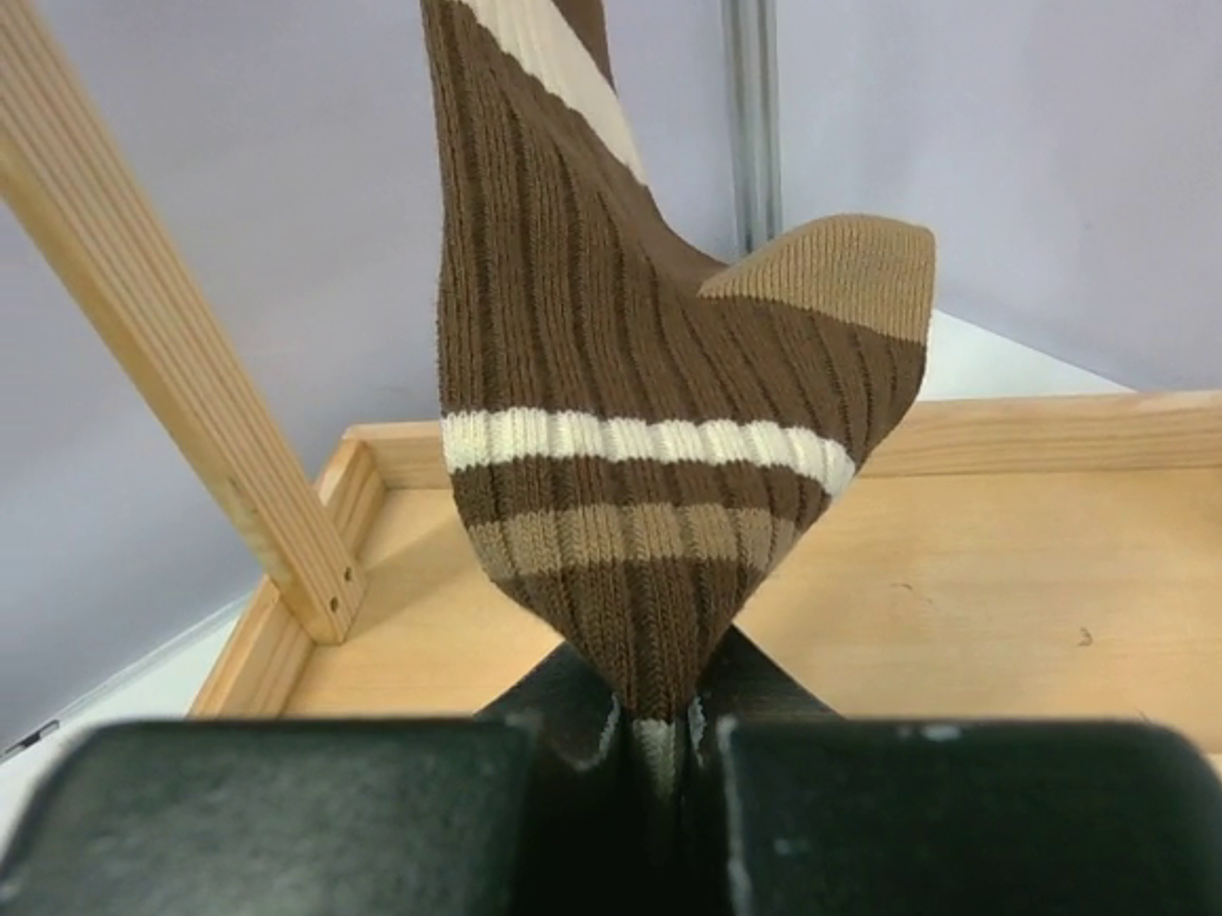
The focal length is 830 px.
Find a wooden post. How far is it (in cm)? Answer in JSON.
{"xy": [68, 186], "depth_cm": 29.5}
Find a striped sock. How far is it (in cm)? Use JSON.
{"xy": [659, 408], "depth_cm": 9.9}
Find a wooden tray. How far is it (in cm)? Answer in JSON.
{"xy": [1090, 556], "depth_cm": 45.0}
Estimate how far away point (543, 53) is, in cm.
11.1
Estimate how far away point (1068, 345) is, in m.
0.590
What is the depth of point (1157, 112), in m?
0.476
